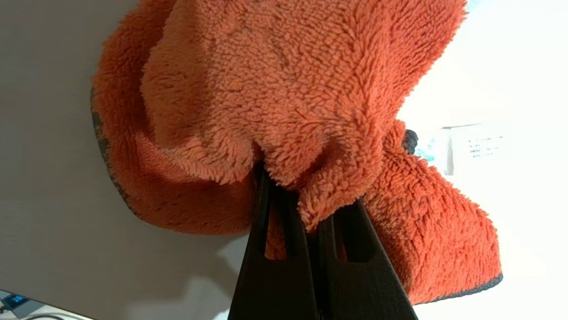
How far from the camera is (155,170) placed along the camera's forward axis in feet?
0.390

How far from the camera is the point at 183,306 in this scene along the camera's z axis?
13.4 cm

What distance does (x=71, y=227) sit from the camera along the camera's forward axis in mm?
118

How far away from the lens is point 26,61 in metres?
0.104

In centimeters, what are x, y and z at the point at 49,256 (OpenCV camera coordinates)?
(-8.2, 3.4, 11.8)

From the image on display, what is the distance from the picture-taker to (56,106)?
10.9 centimetres

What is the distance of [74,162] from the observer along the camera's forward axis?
114mm

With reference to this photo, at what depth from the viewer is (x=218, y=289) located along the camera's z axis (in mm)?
136

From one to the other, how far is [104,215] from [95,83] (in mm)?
45

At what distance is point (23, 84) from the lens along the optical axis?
0.346 ft

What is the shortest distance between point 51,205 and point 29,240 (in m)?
0.015

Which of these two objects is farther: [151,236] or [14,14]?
[151,236]

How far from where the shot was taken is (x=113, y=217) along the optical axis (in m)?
0.120

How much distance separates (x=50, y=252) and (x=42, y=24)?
0.075 m

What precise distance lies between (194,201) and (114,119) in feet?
0.125

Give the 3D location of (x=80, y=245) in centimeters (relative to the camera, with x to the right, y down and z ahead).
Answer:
(-7.2, 3.0, 12.0)

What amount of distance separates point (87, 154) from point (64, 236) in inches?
1.22

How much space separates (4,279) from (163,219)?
0.191 feet

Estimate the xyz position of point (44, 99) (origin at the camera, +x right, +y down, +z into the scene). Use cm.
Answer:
(-7.6, -1.9, 10.8)
